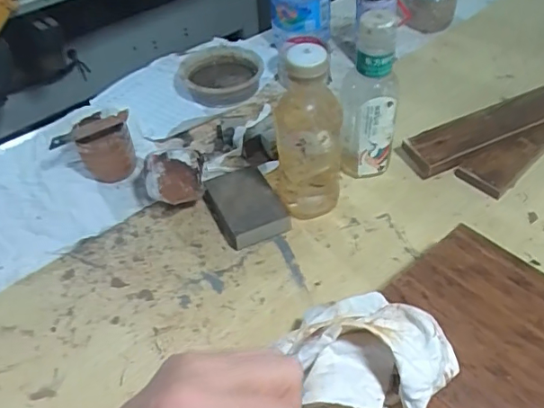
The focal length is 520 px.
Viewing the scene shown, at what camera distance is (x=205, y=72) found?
0.813 m

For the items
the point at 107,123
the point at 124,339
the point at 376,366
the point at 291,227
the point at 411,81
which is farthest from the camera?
the point at 411,81

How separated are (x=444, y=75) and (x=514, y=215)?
27.4 cm

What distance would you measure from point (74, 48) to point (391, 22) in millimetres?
1224

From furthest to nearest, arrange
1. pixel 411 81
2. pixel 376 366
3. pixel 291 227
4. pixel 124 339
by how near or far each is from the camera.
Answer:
pixel 411 81 → pixel 291 227 → pixel 124 339 → pixel 376 366

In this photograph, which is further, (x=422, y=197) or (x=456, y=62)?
(x=456, y=62)

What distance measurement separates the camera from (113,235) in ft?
2.014

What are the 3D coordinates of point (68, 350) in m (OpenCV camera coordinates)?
(-0.196, 0.142, 0.520)

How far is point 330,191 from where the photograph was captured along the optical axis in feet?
1.947

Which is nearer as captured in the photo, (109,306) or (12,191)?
(109,306)

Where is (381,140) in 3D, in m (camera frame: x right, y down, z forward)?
(0.130, -0.075, 0.614)

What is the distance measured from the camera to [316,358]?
38.1cm

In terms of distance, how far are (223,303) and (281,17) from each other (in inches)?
19.16

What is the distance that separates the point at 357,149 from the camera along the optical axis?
0.624 metres

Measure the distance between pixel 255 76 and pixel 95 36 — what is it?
2.946 ft

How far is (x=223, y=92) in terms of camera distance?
2.513ft

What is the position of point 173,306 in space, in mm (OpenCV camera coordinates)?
(-102, 106, 550)

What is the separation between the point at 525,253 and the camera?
22.40 inches

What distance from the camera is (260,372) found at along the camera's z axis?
9.67 inches

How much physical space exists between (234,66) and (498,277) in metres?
0.522

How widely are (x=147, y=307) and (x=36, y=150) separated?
311mm

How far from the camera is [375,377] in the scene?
0.380m
